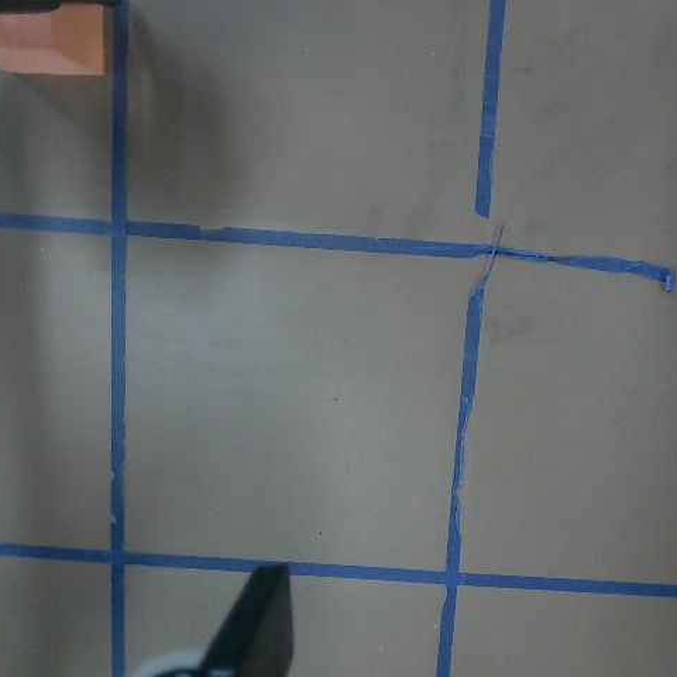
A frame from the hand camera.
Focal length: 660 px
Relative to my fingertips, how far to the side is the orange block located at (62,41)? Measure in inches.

9.0 inches left

